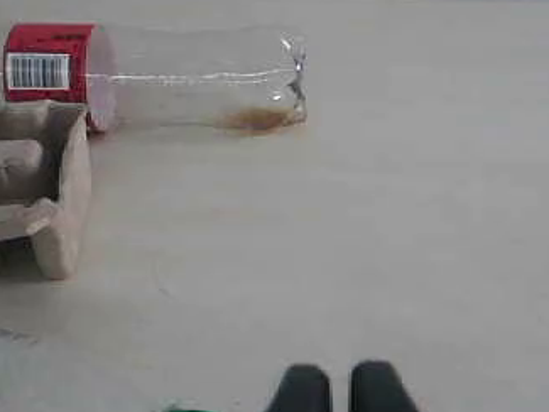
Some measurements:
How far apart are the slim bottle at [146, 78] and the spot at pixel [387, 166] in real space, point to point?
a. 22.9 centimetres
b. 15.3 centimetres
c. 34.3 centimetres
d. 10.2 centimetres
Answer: b
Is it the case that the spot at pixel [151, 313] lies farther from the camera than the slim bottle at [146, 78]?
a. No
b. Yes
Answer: a
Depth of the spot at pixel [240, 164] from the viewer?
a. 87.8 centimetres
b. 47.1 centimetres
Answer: b
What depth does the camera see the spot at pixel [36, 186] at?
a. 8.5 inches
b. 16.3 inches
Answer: b
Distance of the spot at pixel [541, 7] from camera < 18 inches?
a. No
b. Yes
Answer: a
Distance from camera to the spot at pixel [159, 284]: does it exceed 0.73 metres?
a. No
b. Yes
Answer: a
